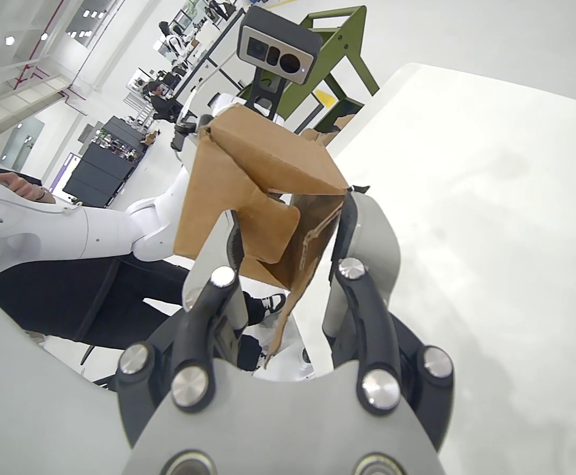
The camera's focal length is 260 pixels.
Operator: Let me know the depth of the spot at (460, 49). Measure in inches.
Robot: around 50.0in
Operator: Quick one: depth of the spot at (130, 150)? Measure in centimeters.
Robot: around 374.4cm
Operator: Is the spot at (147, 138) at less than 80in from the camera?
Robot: no
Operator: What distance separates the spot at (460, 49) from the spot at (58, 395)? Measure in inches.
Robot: around 79.2in
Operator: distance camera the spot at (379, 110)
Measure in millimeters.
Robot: around 606mm
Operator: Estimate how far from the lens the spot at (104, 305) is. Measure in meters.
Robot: around 0.750m
